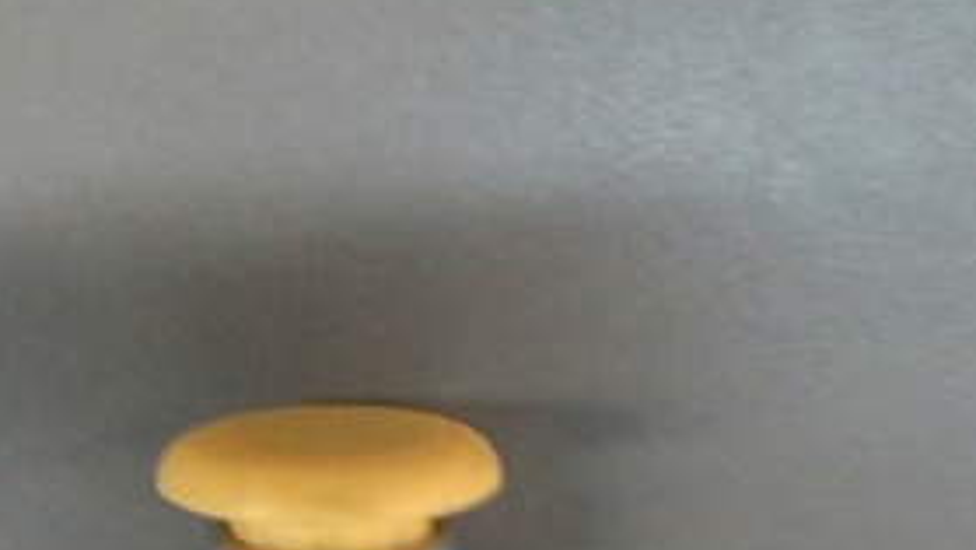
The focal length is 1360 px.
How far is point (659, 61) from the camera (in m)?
0.168
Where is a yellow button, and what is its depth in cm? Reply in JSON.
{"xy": [323, 481], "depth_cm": 15.2}
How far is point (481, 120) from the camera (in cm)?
17.0
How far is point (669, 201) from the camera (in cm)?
17.1
